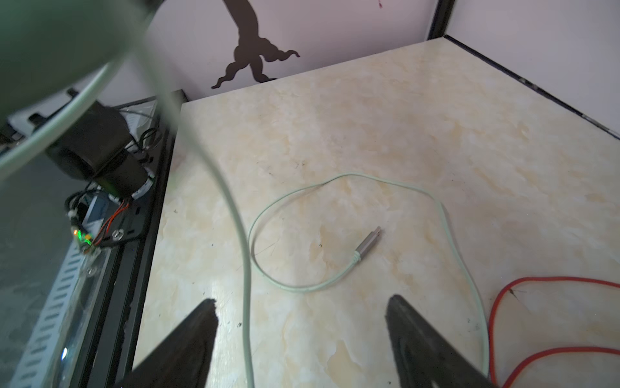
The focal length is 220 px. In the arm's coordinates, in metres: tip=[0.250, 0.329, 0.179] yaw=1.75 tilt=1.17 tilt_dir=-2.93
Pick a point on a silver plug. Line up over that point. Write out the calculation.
Silver plug: at (369, 241)
Going straight down, the gripper lands at: (312, 349)
Error right in the picture ≈ 0.077 m
Error up in the picture ≈ 0.101 m
Picture right, in the arm's axes = (cos(yaw), sin(yaw)) = (cos(1.75), sin(1.75)) = (-0.178, 0.984)
Picture up, in the arm's axes = (-sin(yaw), cos(yaw)) = (-0.984, -0.178)
Move = error right × picture right + error up × picture up = 0.077 × (-0.178, 0.984) + 0.101 × (-0.984, -0.178) = (-0.113, 0.058) m
Goal = tip + move = (0.250, 0.329) + (-0.113, 0.058) = (0.137, 0.387) m
Length of the move = √((-0.113)² + 0.058²) = 0.127 m
Lined up before the move (within 0.02 m)? 0.127 ≥ 0.02, so no
